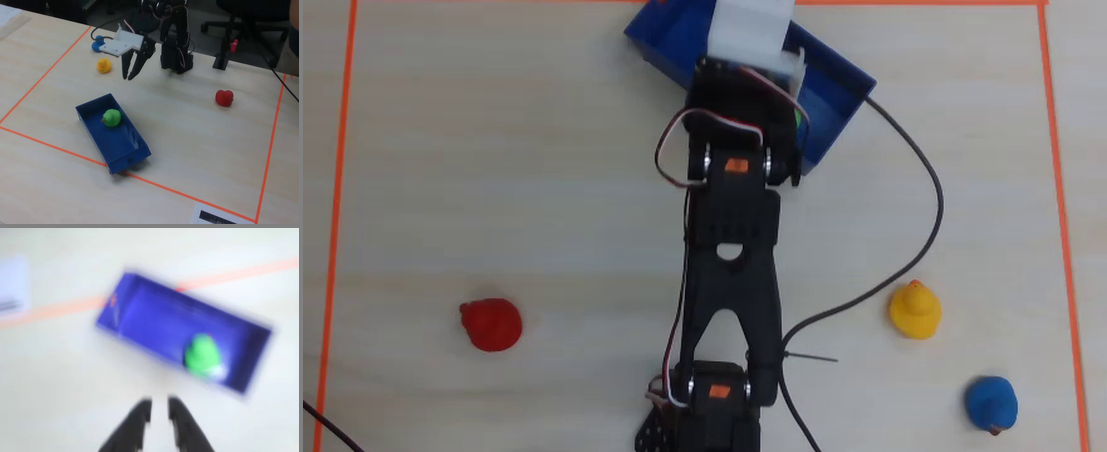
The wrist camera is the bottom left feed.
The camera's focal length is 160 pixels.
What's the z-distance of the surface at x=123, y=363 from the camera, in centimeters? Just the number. 30.2
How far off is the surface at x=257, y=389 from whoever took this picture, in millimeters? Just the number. 256
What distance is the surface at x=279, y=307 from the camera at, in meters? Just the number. 0.301
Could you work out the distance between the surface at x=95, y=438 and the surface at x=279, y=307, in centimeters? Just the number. 40.3
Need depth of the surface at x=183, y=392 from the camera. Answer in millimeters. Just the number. 269
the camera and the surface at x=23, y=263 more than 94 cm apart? No.
